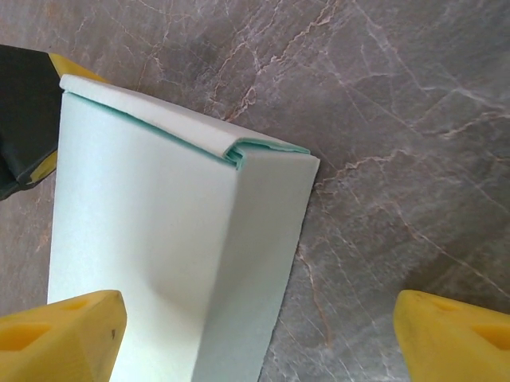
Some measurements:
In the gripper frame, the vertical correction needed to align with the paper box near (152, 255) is 1.1 centimeters up.
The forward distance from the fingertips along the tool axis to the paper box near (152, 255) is 1.1 centimeters.
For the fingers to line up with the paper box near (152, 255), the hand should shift 3.4 centimeters left.
